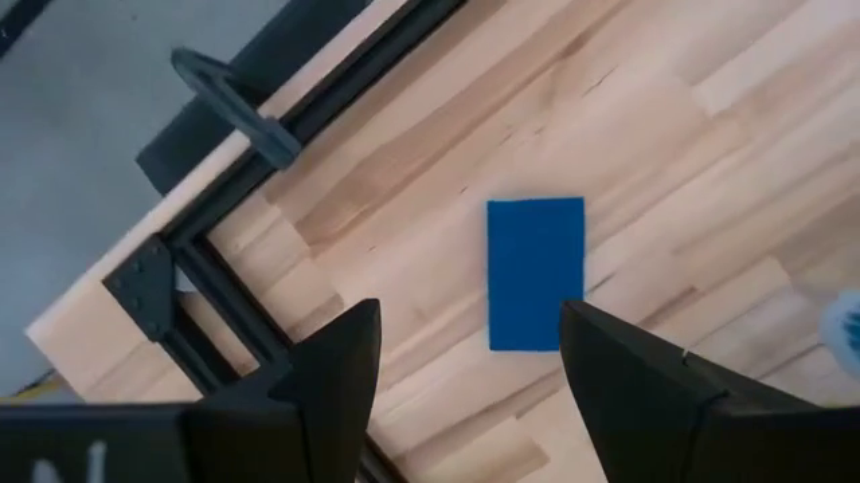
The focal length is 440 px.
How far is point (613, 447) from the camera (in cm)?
8.1
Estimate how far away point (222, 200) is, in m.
0.30
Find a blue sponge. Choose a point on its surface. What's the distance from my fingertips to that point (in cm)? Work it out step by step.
Where the fingertips would meet: at (474, 321), depth ≈ 11.0 cm
Blue sponge: at (535, 227), depth ≈ 28.6 cm
Forward = object depth - fingertip depth = 28.6 - 11.0 = 17.6 cm
Right of the fingertips ≈ 5.7 cm
Down from the fingertips ≈ -3.1 cm
Distance = √(forward² + right² + down²) = √(17.6² + 5.7² + (-3.1)²) = 18.8 cm
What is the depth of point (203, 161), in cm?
30.5
